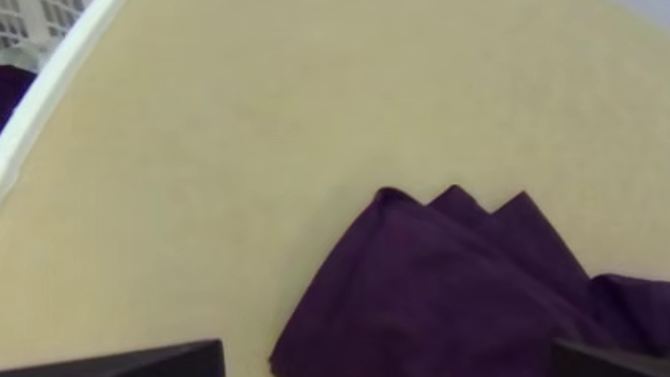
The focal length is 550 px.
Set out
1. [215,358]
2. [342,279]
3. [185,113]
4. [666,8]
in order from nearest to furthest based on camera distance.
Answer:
[215,358] → [342,279] → [185,113] → [666,8]

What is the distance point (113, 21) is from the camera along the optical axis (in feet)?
1.219

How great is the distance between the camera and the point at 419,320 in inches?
10.88

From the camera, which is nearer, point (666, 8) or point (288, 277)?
point (288, 277)

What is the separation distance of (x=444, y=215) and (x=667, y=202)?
190mm

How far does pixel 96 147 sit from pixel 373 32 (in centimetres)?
20.9

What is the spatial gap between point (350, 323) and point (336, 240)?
0.065 metres

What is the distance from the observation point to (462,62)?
38.8 centimetres

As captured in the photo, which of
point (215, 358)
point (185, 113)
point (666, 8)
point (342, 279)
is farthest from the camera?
point (666, 8)

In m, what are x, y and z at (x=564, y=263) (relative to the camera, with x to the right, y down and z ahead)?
(0.143, 0.046, 0.321)

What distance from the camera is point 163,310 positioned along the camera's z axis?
0.969 ft

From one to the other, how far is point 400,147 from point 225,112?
0.380 ft

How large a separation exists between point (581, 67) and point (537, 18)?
0.184ft

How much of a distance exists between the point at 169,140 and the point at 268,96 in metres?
0.071

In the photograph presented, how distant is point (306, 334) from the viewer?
10.79 inches

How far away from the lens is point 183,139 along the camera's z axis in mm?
340

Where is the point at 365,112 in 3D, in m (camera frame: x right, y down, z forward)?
(0.020, -0.051, 0.361)

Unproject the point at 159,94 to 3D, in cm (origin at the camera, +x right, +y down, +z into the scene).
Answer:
(-11.7, -6.3, 35.0)

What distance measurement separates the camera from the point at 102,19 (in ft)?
1.184

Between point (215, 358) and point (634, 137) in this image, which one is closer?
point (215, 358)

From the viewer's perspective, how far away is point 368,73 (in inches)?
14.72

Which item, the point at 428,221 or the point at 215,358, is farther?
the point at 428,221

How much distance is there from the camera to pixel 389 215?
30.5 cm
